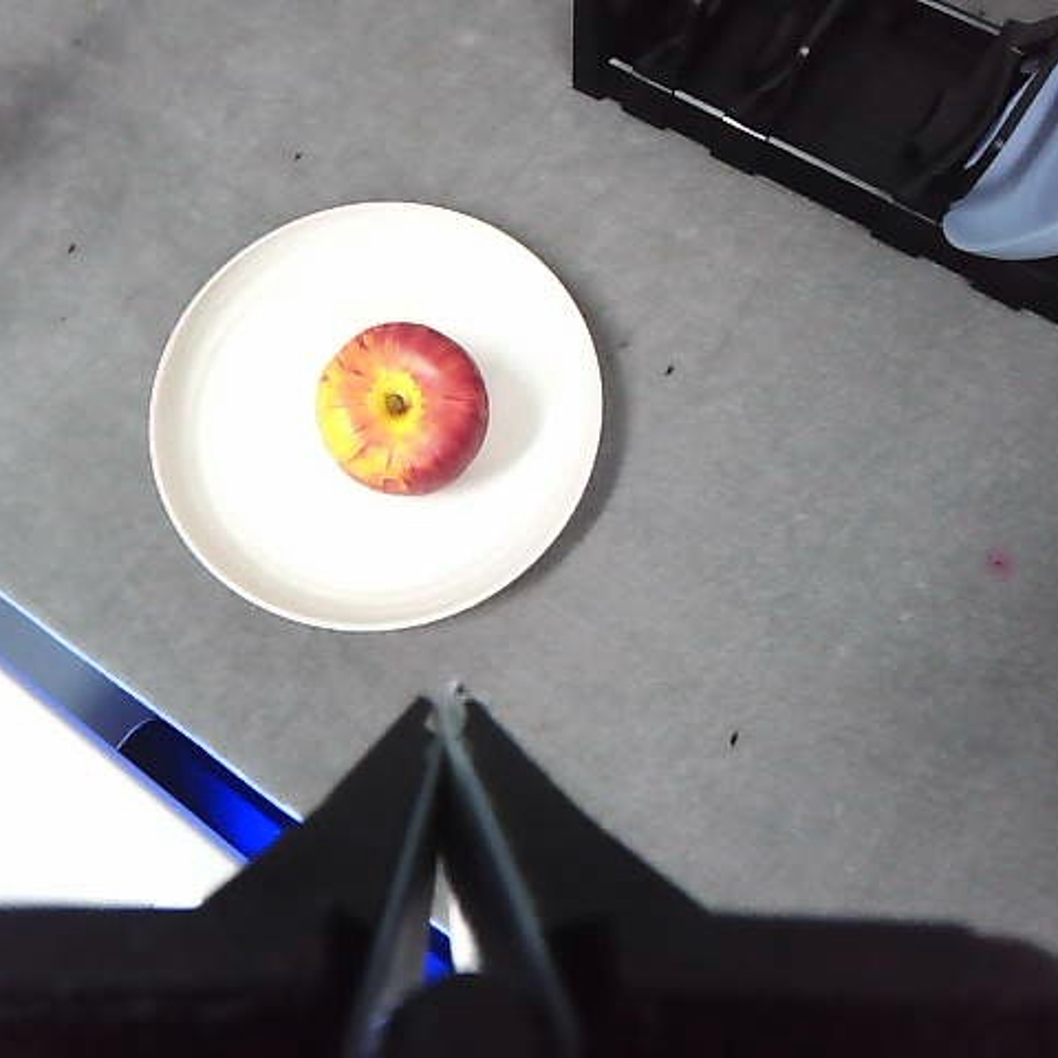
Width-wise, the plate comes in at 20 cm.
From where the picture was taken, the apple is about 40 cm away.
The estimated depth of the plate from the camera is 44 cm.
